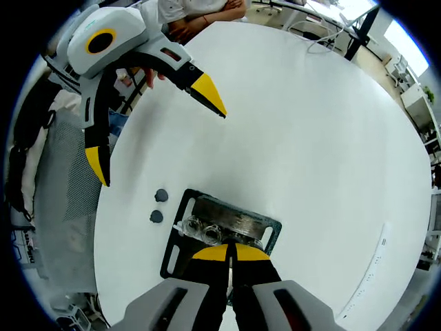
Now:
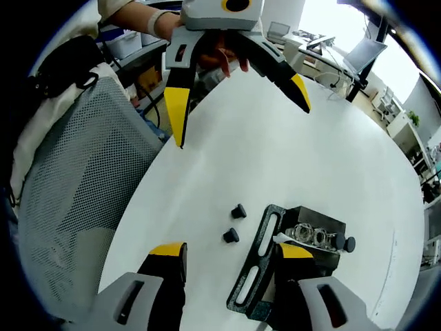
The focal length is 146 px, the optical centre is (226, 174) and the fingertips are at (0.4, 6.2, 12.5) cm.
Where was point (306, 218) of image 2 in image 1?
[201, 212]
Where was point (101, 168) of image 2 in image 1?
[80, 171]
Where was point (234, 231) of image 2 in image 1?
[157, 213]
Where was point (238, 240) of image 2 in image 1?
[159, 221]
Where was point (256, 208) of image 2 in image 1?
[177, 192]
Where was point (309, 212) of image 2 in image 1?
[207, 206]
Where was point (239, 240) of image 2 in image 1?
[162, 220]
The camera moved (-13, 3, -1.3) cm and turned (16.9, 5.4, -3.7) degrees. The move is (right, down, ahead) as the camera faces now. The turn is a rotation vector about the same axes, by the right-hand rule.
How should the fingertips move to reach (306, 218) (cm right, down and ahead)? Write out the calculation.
Same point in image 1: (201, 212)
Lens distortion: too large to triangulate
Estimated depth ≈ 13.9 cm
Right of the camera ≈ 8.9 cm
Down from the camera ≈ 4.8 cm
From the fingertips = (right, down, depth) - fingertips = (8.9, 4.8, 13.9) - (0.4, 6.2, 12.5) = (8.5, -1.4, 1.4) cm
Is that point where the fingertips would close? no
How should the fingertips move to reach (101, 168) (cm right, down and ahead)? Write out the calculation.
Same point in image 1: (80, 171)
Lens distortion: too large to triangulate
Estimated depth ≈ 16.0 cm
Right of the camera ≈ -19.0 cm
Down from the camera ≈ -0.9 cm
From the fingertips = (right, down, depth) - fingertips = (-19.0, -0.9, 16.0) - (0.4, 6.2, 12.5) = (-19.4, -7.1, 3.5) cm
Is that point where the fingertips would close? no
